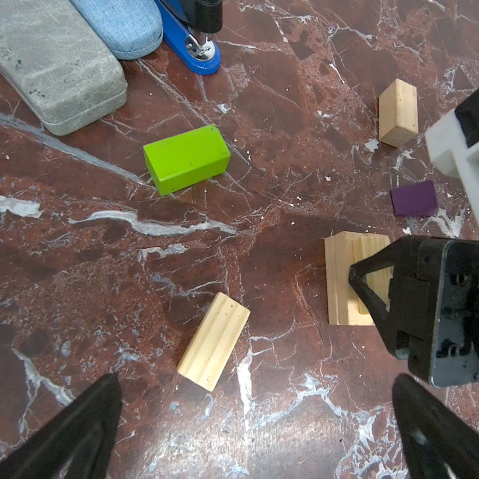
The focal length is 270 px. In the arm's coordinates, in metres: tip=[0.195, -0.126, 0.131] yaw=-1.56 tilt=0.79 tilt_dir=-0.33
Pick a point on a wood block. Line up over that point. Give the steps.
Wood block: pixel (211, 346)
Where the gripper would land: (207, 354)
Offset right in the picture ~ 0.002 m
Offset up in the picture ~ 0.005 m
Picture right, in the arm's axes = (cos(yaw), sin(yaw)) = (cos(-1.56), sin(-1.56)) = (0.011, -1.000)
Picture up, in the arm's axes = (-sin(yaw), cos(yaw)) = (1.000, 0.011)
Move = offset right * picture right + offset up * picture up = 0.002 * (0.011, -1.000) + 0.005 * (1.000, 0.011) = (0.005, -0.002) m
Target = tip + move = (0.195, -0.126) + (0.005, -0.002) = (0.200, -0.128) m
Distance to move = sqrt(0.005**2 + (-0.002)**2) = 0.005 m
Lined up to begin with (within 0.02 m)? 0.005 < 0.02, so yes
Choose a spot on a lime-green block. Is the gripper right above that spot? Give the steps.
Lime-green block: pixel (190, 157)
Where the gripper would land: (207, 354)
Offset right in the picture ~ -0.023 m
Offset up in the picture ~ 0.137 m
Picture right, in the arm's axes = (cos(yaw), sin(yaw)) = (cos(-1.56), sin(-1.56)) = (0.011, -1.000)
Picture up, in the arm's axes = (-sin(yaw), cos(yaw)) = (1.000, 0.011)
Move = offset right * picture right + offset up * picture up = -0.023 * (0.011, -1.000) + 0.137 * (1.000, 0.011) = (0.137, 0.025) m
Target = tip + move = (0.195, -0.126) + (0.137, 0.025) = (0.332, -0.101) m
Distance to move = sqrt(0.137**2 + 0.025**2) = 0.139 m
Lined up (within 0.02 m)? 0.139 >= 0.02, so no
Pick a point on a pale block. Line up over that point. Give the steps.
Pale block: pixel (344, 250)
Where the gripper would land: (207, 354)
Offset right in the picture ~ 0.113 m
Offset up in the picture ~ 0.077 m
Picture right, in the arm's axes = (cos(yaw), sin(yaw)) = (cos(-1.56), sin(-1.56)) = (0.011, -1.000)
Picture up, in the arm's axes = (-sin(yaw), cos(yaw)) = (1.000, 0.011)
Move = offset right * picture right + offset up * picture up = 0.113 * (0.011, -1.000) + 0.077 * (1.000, 0.011) = (0.078, -0.112) m
Target = tip + move = (0.195, -0.126) + (0.078, -0.112) = (0.273, -0.238) m
Distance to move = sqrt(0.078**2 + (-0.112)**2) = 0.136 m
Lined up to begin with (within 0.02 m)? 0.136 >= 0.02, so no
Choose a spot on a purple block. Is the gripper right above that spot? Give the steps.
Purple block: pixel (413, 198)
Where the gripper would land: (207, 354)
Offset right in the picture ~ 0.217 m
Offset up in the picture ~ 0.140 m
Picture right, in the arm's axes = (cos(yaw), sin(yaw)) = (cos(-1.56), sin(-1.56)) = (0.011, -1.000)
Picture up, in the arm's axes = (-sin(yaw), cos(yaw)) = (1.000, 0.011)
Move = offset right * picture right + offset up * picture up = 0.217 * (0.011, -1.000) + 0.140 * (1.000, 0.011) = (0.142, -0.215) m
Target = tip + move = (0.195, -0.126) + (0.142, -0.215) = (0.337, -0.341) m
Distance to move = sqrt(0.142**2 + (-0.215)**2) = 0.258 m
Lined up (within 0.02 m)? 0.258 >= 0.02, so no
